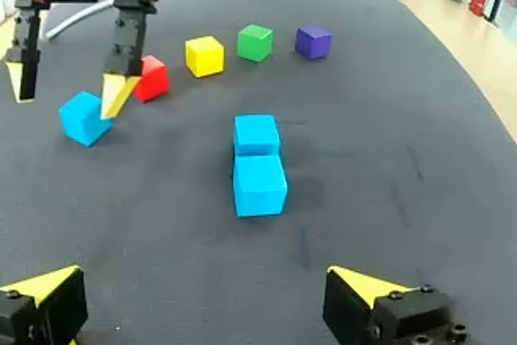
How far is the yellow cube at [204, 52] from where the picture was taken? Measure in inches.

Approximately 12.8 in.

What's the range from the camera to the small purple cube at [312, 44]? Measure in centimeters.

It's roughly 35.8 cm from the lens.

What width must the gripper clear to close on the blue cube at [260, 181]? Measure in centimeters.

Roughly 3.3 cm.

